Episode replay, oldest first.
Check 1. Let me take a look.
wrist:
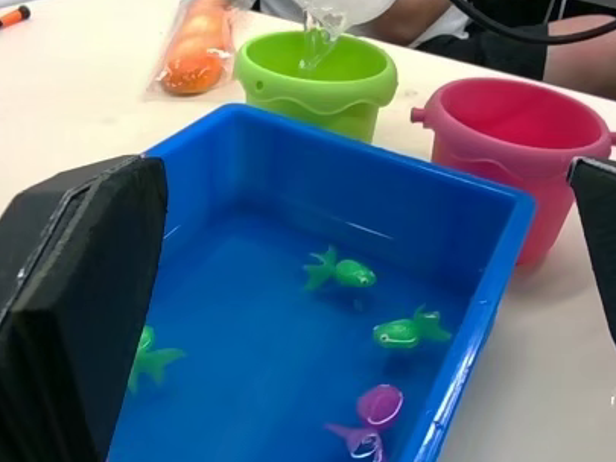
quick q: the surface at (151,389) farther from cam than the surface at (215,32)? no
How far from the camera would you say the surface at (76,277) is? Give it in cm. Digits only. 6.3
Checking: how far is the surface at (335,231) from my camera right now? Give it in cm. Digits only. 35.1
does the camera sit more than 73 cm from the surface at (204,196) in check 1 no
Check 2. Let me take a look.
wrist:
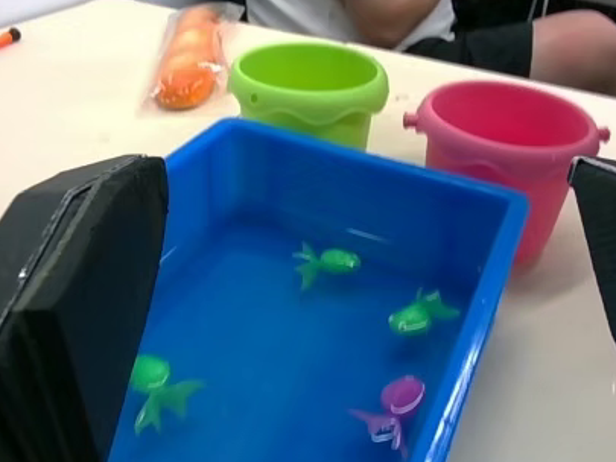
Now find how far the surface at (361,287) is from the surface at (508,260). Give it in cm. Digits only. 9.9
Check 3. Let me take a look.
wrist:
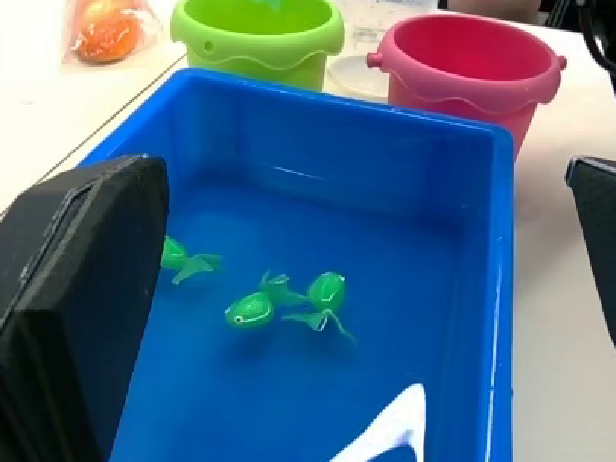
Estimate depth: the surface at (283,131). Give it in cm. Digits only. 33.2
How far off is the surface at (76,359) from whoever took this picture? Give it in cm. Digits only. 6.3
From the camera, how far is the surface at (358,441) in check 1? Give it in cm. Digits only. 24.2
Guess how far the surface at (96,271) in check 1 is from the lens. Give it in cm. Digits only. 6.8
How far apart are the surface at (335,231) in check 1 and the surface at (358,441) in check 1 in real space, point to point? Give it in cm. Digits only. 13.7
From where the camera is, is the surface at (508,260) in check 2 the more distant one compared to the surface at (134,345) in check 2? yes
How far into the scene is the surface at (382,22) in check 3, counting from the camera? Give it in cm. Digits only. 43.0
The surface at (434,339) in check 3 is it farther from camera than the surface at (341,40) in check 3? no
